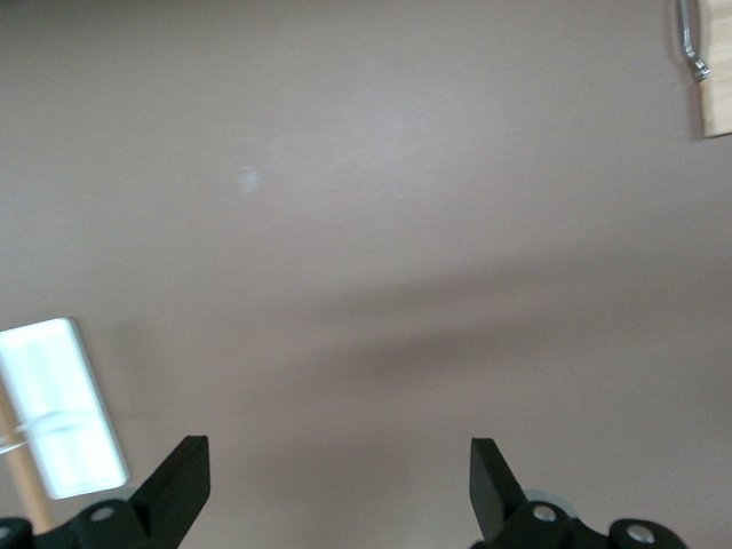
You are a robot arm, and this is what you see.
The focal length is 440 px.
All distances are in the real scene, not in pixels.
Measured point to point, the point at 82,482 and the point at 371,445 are 40 cm apart.
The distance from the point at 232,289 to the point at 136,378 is 18 cm.
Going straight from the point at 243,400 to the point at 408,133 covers 39 cm.
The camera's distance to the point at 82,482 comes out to 60 cm.
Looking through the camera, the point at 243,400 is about 57 cm away.
